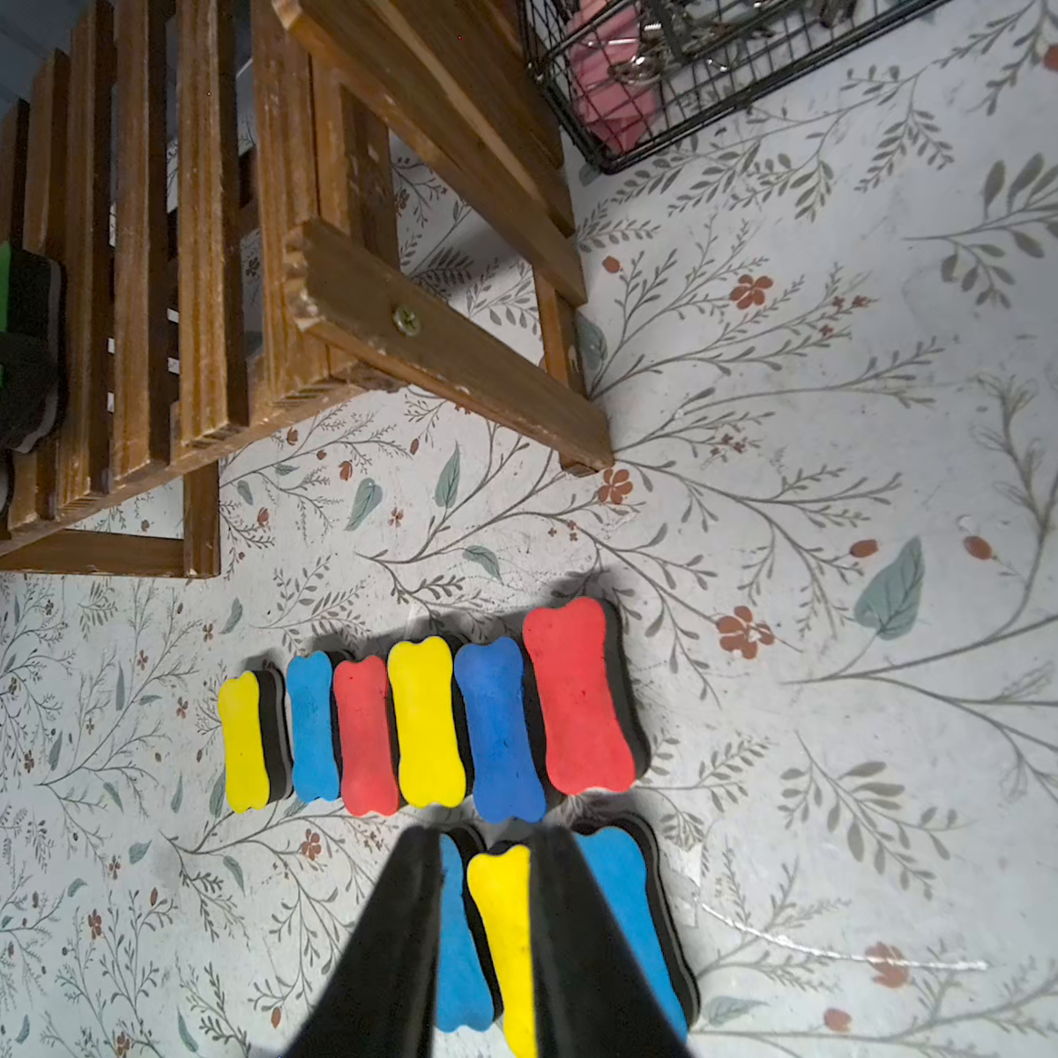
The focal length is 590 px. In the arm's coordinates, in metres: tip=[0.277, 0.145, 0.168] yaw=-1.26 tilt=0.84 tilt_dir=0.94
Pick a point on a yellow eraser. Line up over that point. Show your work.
Yellow eraser: at (419, 663)
Going straight down, the gripper lands at: (723, 729)
Offset right in the image ≈ -0.133 m
Offset up in the image ≈ 0.020 m
Image right, in the arm's axes = (cos(yaw), sin(yaw)) = (cos(-1.26), sin(-1.26)) = (0.306, -0.952)
Image up, in the arm's axes = (-sin(yaw), cos(yaw)) = (0.952, 0.306)
Move = offset right · image right + offset up · image up = -0.133 · (0.306, -0.952) + 0.020 · (0.952, 0.306) = (-0.022, 0.133) m
New position = tip + move = (0.277, 0.145) + (-0.022, 0.133) = (0.255, 0.278) m
Length of the move = √((-0.022)² + 0.133²) = 0.135 m
Lined up already (within 0.02 m)? 0.135 ≥ 0.02, so no
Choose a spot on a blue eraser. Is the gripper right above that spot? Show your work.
Blue eraser: at (489, 666)
Going straight down, the gripper lands at: (723, 729)
Offset right in the image ≈ -0.093 m
Offset up in the image ≈ 0.019 m
Image right, in the arm's axes = (cos(yaw), sin(yaw)) = (cos(-1.26), sin(-1.26)) = (0.306, -0.952)
Image up, in the arm's axes = (-sin(yaw), cos(yaw)) = (0.952, 0.306)
Move = offset right · image right + offset up · image up = -0.093 · (0.306, -0.952) + 0.019 · (0.952, 0.306) = (-0.010, 0.094) m
New position = tip + move = (0.277, 0.145) + (-0.010, 0.094) = (0.267, 0.239) m
Length of the move = √((-0.010)² + 0.094²) = 0.095 m
Lined up (within 0.02 m)? 0.095 ≥ 0.02, so no
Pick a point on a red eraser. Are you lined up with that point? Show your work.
Red eraser: at (571, 637)
Going straight down, the gripper lands at: (723, 729)
Offset right in the image ≈ -0.054 m
Offset up in the image ≈ 0.032 m
Image right, in the arm's axes = (cos(yaw), sin(yaw)) = (cos(-1.26), sin(-1.26)) = (0.306, -0.952)
Image up, in the arm's axes = (-sin(yaw), cos(yaw)) = (0.952, 0.306)
Move = offset right · image right + offset up · image up = -0.054 · (0.306, -0.952) + 0.032 · (0.952, 0.306) = (0.014, 0.061) m
New position = tip + move = (0.277, 0.145) + (0.014, 0.061) = (0.291, 0.206) m
Length of the move = √(0.014² + 0.061²) = 0.063 m
Lined up (within 0.02 m)? 0.063 ≥ 0.02, so no
